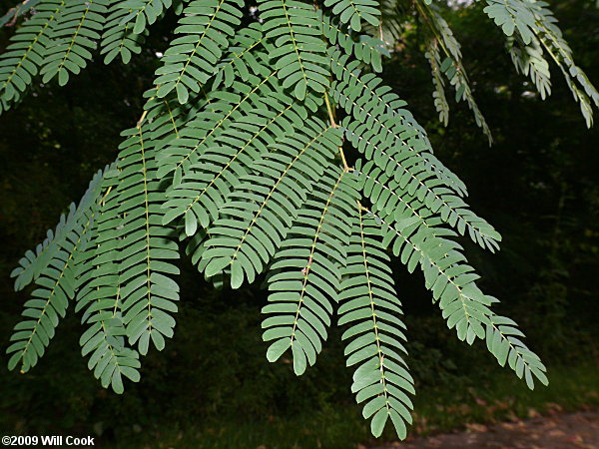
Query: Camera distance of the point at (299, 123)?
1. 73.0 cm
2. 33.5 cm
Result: 2. 33.5 cm
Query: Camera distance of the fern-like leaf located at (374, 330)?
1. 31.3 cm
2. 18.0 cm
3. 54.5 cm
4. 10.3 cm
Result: 1. 31.3 cm
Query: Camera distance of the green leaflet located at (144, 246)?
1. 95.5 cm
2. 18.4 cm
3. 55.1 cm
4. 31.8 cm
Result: 4. 31.8 cm
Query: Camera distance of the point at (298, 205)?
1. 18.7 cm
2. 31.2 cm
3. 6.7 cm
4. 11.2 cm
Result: 2. 31.2 cm
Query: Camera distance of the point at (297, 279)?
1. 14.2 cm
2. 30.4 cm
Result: 2. 30.4 cm
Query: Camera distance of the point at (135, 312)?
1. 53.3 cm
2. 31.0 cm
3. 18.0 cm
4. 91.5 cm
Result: 2. 31.0 cm
